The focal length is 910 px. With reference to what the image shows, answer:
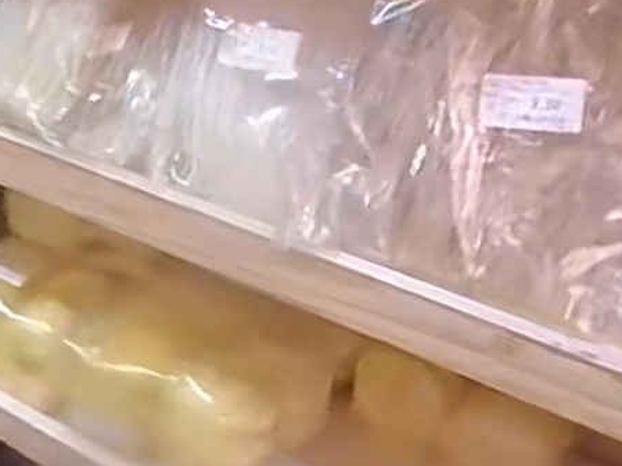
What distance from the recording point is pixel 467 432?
2.670 ft

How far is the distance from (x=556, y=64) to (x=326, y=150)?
0.471ft

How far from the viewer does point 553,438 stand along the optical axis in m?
0.79

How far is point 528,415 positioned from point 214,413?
0.28m

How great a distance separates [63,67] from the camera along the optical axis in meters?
0.66

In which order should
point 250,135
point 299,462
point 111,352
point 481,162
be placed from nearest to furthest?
point 481,162 < point 250,135 < point 111,352 < point 299,462

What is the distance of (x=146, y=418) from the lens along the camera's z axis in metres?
0.74

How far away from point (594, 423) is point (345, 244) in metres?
0.18

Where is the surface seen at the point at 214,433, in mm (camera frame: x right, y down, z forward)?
(-75, 155, 706)

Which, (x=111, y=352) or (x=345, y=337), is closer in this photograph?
(x=111, y=352)

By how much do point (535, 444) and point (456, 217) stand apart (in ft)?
1.08

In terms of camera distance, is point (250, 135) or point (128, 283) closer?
point (250, 135)

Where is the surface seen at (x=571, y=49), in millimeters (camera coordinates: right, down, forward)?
(148, -104, 520)

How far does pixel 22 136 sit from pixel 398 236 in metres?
0.29

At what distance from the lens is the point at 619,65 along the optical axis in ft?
1.68

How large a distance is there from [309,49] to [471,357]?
223mm

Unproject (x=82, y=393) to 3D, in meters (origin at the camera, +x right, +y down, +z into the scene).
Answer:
(-0.194, 0.136, 0.764)

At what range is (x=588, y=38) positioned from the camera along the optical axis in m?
0.52

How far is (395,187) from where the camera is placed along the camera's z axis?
556mm

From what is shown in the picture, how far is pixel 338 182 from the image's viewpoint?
22.19 inches

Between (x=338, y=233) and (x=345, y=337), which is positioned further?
(x=345, y=337)

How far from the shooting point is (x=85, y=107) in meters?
0.66

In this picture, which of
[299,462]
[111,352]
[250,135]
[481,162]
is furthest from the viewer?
[299,462]
